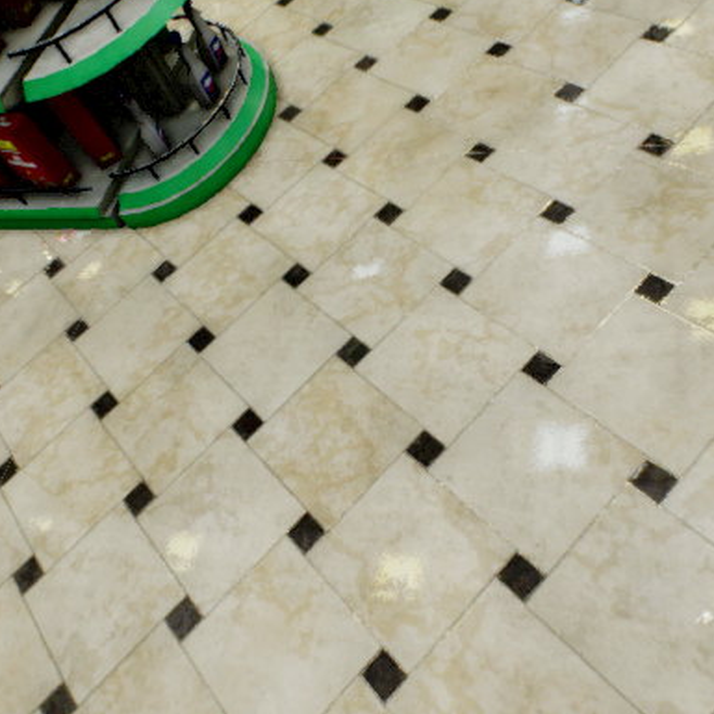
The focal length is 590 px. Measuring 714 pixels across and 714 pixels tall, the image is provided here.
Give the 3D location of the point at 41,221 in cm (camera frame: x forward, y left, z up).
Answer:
(282, 153, 66)

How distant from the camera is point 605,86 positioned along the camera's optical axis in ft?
7.74

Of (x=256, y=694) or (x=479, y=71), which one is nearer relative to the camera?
(x=256, y=694)

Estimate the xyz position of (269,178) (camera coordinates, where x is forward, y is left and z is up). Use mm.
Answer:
(2625, 392, 798)

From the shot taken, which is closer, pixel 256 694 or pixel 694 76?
pixel 256 694

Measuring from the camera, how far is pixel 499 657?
1.53 m

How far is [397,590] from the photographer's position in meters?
1.66

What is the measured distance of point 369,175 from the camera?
247cm

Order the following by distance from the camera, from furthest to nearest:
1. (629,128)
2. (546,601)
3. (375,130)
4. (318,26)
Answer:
1. (318,26)
2. (375,130)
3. (629,128)
4. (546,601)

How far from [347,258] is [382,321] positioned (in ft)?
1.11

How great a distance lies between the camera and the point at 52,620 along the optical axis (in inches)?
74.5

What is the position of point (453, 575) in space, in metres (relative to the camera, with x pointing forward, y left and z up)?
(1.65, -0.26, -0.60)

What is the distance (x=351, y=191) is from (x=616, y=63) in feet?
3.88

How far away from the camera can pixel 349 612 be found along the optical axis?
1.67 m

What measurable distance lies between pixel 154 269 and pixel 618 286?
1.83 meters

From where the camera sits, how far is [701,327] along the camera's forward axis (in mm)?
1795

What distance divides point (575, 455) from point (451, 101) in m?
1.63

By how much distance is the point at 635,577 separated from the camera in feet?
5.03

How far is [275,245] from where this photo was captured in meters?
2.42

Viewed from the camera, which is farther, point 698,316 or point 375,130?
point 375,130

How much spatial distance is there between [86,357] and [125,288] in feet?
1.12

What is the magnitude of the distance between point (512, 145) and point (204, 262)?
1336 millimetres

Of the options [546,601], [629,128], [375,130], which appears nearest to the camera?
[546,601]
